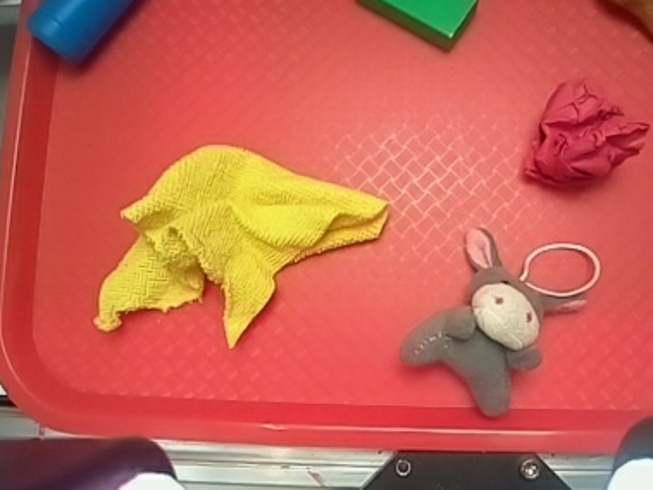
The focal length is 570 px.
- Report the depth value at point [543, 102]. Give it in centimetres.
- 29.7 centimetres
- Camera distance of point [448, 406]? Give it in centimetres.
- 28.1 centimetres
- I'd like the distance from the camera to point [109, 190]. Give it in centimetres.
- 32.1 centimetres
